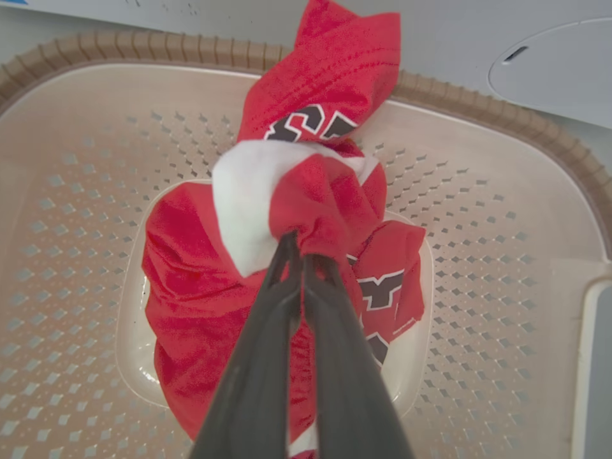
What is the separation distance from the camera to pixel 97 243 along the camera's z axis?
0.211m

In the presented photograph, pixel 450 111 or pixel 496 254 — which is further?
pixel 496 254

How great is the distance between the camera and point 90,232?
0.201m

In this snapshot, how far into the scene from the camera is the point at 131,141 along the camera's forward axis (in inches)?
7.17

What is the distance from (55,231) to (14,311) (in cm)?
4.7

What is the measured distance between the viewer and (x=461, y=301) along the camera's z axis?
0.787 ft

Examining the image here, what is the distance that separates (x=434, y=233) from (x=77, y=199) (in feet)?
0.814

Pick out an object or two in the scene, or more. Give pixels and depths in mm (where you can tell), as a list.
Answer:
- basket (50, 165): 157 mm
- red jersey (190, 306)

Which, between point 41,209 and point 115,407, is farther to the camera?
point 115,407

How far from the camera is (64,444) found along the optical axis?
17.9 centimetres

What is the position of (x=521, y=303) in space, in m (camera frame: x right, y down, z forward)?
(0.132, 0.045, 0.188)

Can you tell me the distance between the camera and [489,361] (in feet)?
0.678

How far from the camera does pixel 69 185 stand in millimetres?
174

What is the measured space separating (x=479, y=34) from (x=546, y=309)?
0.574 feet

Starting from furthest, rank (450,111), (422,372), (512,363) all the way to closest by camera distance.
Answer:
1. (422,372)
2. (512,363)
3. (450,111)

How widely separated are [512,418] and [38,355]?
11.03 inches

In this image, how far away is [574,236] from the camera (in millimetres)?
154

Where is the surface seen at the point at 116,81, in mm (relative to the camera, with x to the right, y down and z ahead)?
(-89, -69, 142)
